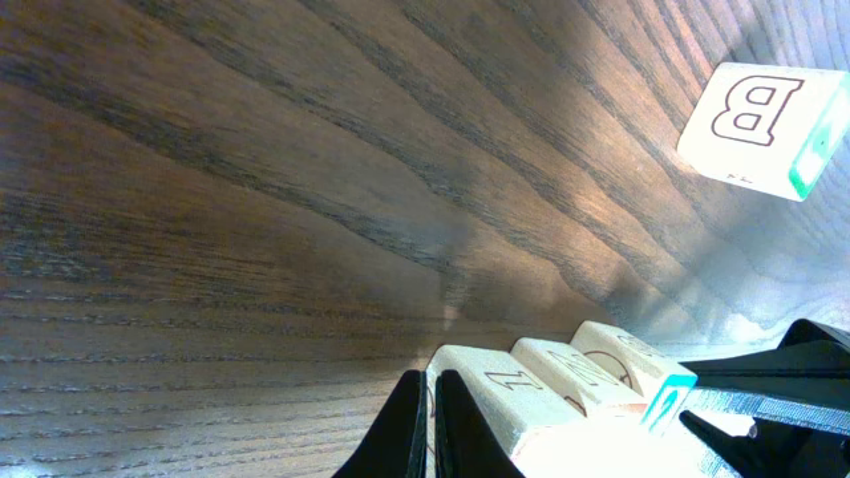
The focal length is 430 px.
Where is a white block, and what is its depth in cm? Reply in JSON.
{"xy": [589, 387], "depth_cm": 11.4}
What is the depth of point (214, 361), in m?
0.075
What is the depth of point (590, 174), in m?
0.116
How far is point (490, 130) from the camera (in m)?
0.090
